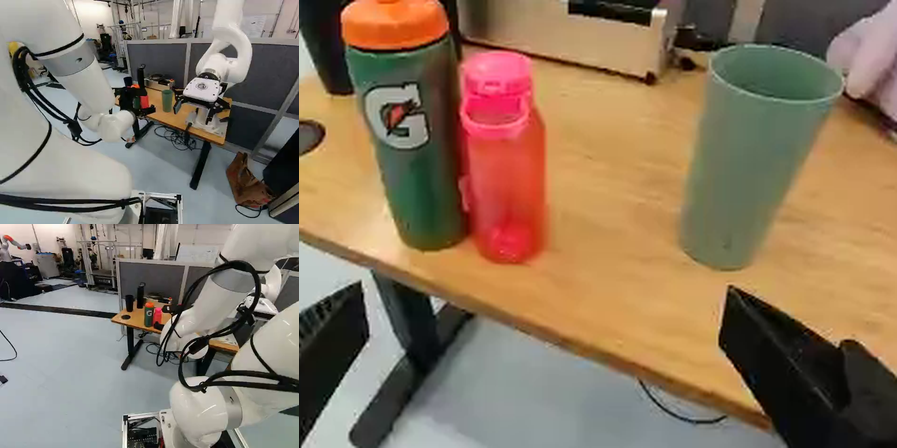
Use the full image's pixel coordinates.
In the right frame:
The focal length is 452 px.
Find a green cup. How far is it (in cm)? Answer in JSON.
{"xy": [753, 158], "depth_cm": 30.0}
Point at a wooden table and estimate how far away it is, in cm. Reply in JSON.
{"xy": [622, 308], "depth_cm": 34.4}
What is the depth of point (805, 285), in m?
0.361
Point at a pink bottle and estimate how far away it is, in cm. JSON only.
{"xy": [501, 158], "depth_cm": 31.1}
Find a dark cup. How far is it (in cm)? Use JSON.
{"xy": [315, 12], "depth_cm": 49.2}
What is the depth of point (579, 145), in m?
0.511
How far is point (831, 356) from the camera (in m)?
0.133
